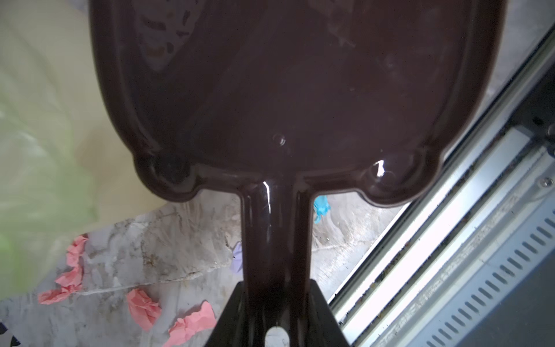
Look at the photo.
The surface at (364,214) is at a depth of 25.1 cm.
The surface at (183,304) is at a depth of 31.0 cm.
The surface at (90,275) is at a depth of 34.3 cm.
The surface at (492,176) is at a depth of 22.3 cm.
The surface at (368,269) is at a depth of 25.6 cm.
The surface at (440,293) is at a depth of 23.9 cm.
